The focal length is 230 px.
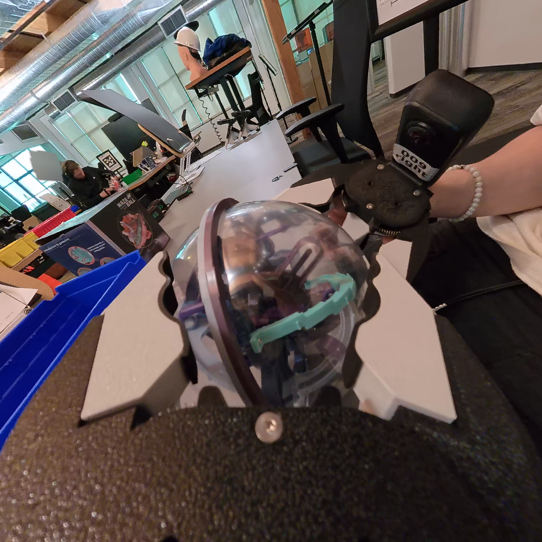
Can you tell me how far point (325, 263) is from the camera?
5.18 inches

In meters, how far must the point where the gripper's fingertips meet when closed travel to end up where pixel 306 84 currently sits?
5.778

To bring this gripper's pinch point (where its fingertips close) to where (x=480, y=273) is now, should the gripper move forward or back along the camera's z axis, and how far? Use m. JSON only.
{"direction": "forward", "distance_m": 0.121}

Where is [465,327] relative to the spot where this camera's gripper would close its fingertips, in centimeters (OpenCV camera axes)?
(20.8, 7.5, 9.1)

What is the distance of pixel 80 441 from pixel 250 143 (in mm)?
1499

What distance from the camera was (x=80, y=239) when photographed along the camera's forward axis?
0.493 meters

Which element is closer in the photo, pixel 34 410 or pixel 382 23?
pixel 34 410

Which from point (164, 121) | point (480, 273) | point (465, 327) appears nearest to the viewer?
point (465, 327)

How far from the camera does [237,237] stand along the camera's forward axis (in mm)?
125

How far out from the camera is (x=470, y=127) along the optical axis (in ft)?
0.411

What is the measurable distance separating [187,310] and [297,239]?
0.247ft

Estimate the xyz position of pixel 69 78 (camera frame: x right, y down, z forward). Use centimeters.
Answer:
(-440.3, -418.7, 495.7)

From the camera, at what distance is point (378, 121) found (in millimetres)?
2892

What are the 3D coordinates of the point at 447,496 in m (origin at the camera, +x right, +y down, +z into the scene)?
(0.032, 0.041, 0.041)

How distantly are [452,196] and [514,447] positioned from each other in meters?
0.288

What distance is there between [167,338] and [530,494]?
0.303 feet

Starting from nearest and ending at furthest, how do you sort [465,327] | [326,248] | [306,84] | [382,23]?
1. [326,248]
2. [465,327]
3. [382,23]
4. [306,84]

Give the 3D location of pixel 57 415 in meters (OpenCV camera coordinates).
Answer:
(-0.052, 0.035, 0.055)

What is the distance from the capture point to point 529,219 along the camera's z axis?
10.86 inches

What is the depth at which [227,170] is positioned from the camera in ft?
3.448

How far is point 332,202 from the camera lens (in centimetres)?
22.9

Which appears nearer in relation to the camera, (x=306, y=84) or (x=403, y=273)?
(x=403, y=273)

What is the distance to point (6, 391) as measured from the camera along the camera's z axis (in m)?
0.332

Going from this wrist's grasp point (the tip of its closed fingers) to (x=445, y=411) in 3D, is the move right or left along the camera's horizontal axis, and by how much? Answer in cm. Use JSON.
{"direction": "right", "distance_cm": 4.4}

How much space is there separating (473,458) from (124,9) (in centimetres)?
673.8

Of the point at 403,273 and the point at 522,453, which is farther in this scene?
the point at 403,273

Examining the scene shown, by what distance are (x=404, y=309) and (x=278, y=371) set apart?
65mm
